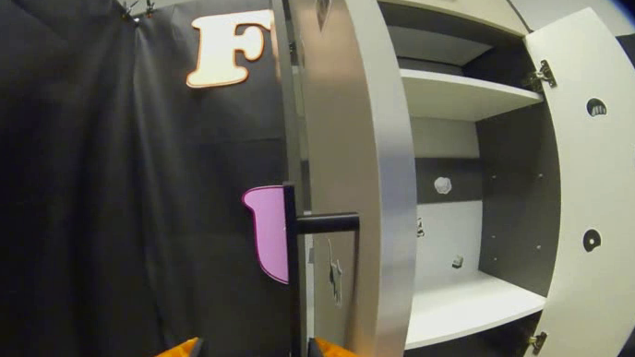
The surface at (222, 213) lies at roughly 72.3 centimetres from the camera.
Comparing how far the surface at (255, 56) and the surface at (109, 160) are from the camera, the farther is the surface at (255, 56).
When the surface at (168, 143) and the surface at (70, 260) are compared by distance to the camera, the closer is the surface at (70, 260).
